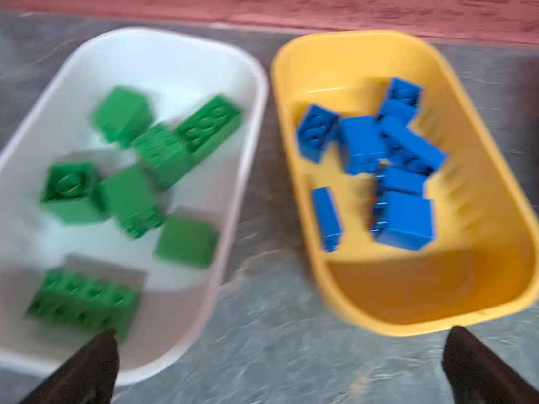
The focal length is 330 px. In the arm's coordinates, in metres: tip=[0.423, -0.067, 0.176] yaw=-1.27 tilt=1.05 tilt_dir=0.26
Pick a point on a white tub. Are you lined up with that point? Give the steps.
White tub: at (165, 36)
Going straight down, the gripper lands at: (259, 375)
Gap right in the picture ≈ -0.094 m
Gap up in the picture ≈ 0.240 m
Picture right, in the arm's axes = (cos(yaw), sin(yaw)) = (cos(-1.27), sin(-1.27)) = (0.296, -0.955)
Picture up, in the arm's axes = (-sin(yaw), cos(yaw)) = (0.955, 0.296)
Move = gap right × picture right + gap up × picture up = -0.094 × (0.296, -0.955) + 0.240 × (0.955, 0.296) = (0.201, 0.161) m
Goal = tip + move = (0.423, -0.067) + (0.201, 0.161) = (0.624, 0.094) m
Distance to move = √(0.201² + 0.161²) = 0.258 m
Lined up (within 0.02 m)? 0.258 ≥ 0.02, so no
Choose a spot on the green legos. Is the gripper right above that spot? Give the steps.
Green legos: at (129, 193)
Going straight down, the gripper lands at: (259, 375)
Gap right in the picture ≈ -0.103 m
Gap up in the picture ≈ 0.109 m
Picture right, in the arm's axes = (cos(yaw), sin(yaw)) = (cos(-1.27), sin(-1.27)) = (0.296, -0.955)
Picture up, in the arm's axes = (-sin(yaw), cos(yaw)) = (0.955, 0.296)
Move = gap right × picture right + gap up × picture up = -0.103 × (0.296, -0.955) + 0.109 × (0.955, 0.296) = (0.074, 0.131) m
Goal = tip + move = (0.423, -0.067) + (0.074, 0.131) = (0.497, 0.064) m
Distance to move = √(0.074² + 0.131²) = 0.150 m
Lined up (within 0.02 m)? 0.150 ≥ 0.02, so no
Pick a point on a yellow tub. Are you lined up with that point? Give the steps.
Yellow tub: at (424, 304)
Going straight down, the gripper lands at: (259, 375)
Gap right in the picture ≈ 0.127 m
Gap up in the picture ≈ 0.043 m
Picture right, in the arm's axes = (cos(yaw), sin(yaw)) = (cos(-1.27), sin(-1.27)) = (0.296, -0.955)
Picture up, in the arm's axes = (-sin(yaw), cos(yaw)) = (0.955, 0.296)
Move = gap right × picture right + gap up × picture up = 0.127 × (0.296, -0.955) + 0.043 × (0.955, 0.296) = (0.079, -0.109) m
Goal = tip + move = (0.423, -0.067) + (0.079, -0.109) = (0.502, -0.176) m
Distance to move = √(0.079² + (-0.109)²) = 0.135 m
Lined up (within 0.02 m)? 0.135 ≥ 0.02, so no
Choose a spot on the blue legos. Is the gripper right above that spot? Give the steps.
Blue legos: at (404, 218)
Going straight down, the gripper lands at: (259, 375)
Gap right in the picture ≈ 0.110 m
Gap up in the picture ≈ 0.097 m
Picture right, in the arm's axes = (cos(yaw), sin(yaw)) = (cos(-1.27), sin(-1.27)) = (0.296, -0.955)
Picture up, in the arm's axes = (-sin(yaw), cos(yaw)) = (0.955, 0.296)
Move = gap right × picture right + gap up × picture up = 0.110 × (0.296, -0.955) + 0.097 × (0.955, 0.296) = (0.125, -0.076) m
Goal = tip + move = (0.423, -0.067) + (0.125, -0.076) = (0.548, -0.143) m
Distance to move = √(0.125² + (-0.076)²) = 0.146 m
Lined up (within 0.02 m)? 0.146 ≥ 0.02, so no
